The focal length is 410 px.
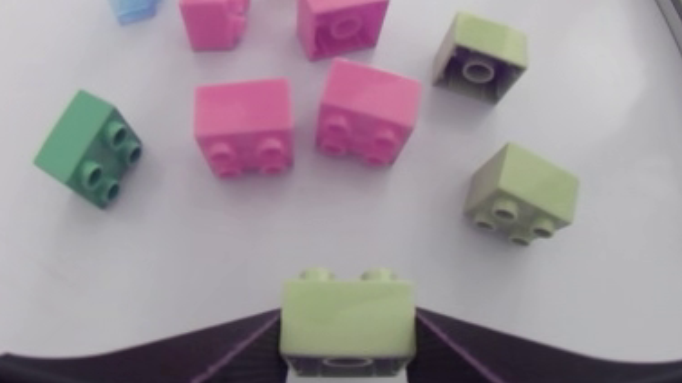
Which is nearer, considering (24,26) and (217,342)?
(217,342)

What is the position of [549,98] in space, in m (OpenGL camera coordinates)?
(0.102, 0.047, -0.180)

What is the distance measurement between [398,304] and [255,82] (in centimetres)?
8.2

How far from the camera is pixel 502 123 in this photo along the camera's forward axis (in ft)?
0.56

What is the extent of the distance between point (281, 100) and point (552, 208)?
0.316ft

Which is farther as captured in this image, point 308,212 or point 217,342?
point 308,212

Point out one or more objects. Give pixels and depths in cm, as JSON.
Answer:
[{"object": "lime brick", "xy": [350, 318], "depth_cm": 9.6}]

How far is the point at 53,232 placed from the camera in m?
0.13

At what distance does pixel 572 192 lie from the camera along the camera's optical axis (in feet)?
0.42

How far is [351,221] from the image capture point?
0.15 m

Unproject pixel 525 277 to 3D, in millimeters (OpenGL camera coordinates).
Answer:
(73, -34, -149)

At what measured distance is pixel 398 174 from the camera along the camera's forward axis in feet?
0.52

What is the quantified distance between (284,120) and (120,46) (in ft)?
0.34

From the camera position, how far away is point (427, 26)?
7.26 inches

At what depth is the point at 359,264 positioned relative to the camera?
144 mm

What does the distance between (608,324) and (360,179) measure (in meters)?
0.13

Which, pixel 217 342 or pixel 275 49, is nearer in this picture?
pixel 217 342

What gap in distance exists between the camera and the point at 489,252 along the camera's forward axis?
15.0cm
